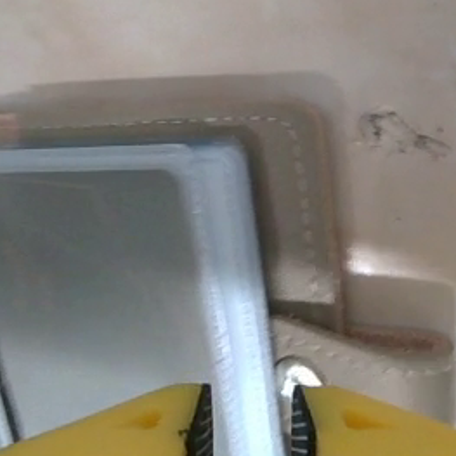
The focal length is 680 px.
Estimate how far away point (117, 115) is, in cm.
12.5
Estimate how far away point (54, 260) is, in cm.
12.8
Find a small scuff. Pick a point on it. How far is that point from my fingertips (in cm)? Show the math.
Where the fingertips would meet: pixel (254, 417), depth ≈ 9.3 cm
Small scuff: pixel (382, 130), depth ≈ 10.7 cm
Ahead = object depth − fingertip depth = 10.7 − 9.3 = 1.4 cm
Right of the fingertips ≈ 2.0 cm
Down from the fingertips ≈ -4.0 cm
Total distance = √(ahead² + right² + down²) = √(1.4² + 2.0² + (-4.0)²) = 4.7 cm
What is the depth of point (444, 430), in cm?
7.5
